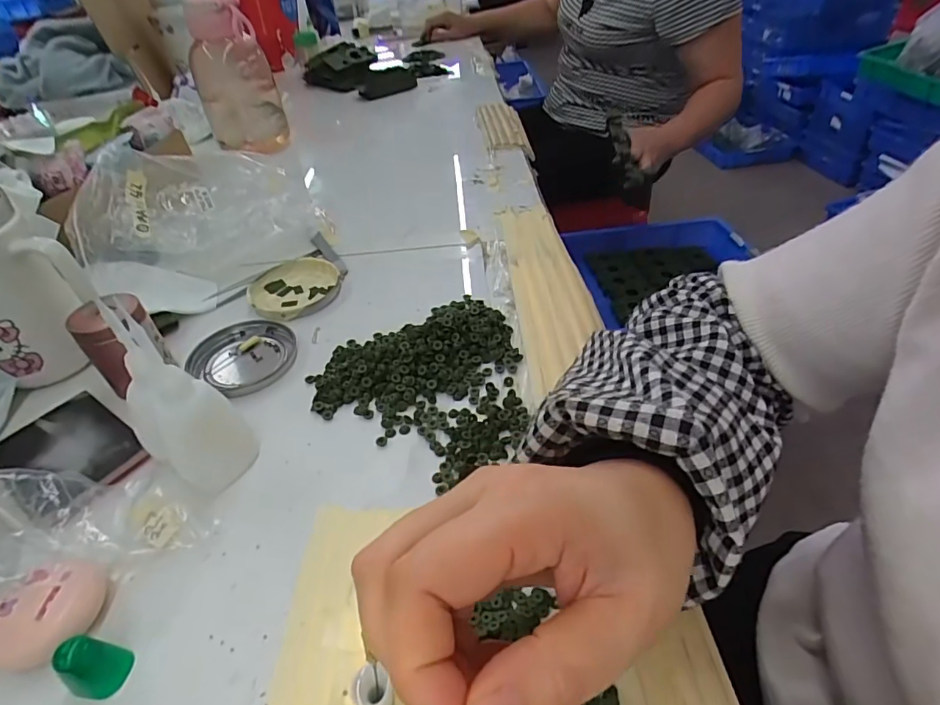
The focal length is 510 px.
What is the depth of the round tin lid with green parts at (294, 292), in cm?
46.2
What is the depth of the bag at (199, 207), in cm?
49.3
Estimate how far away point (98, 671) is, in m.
0.215
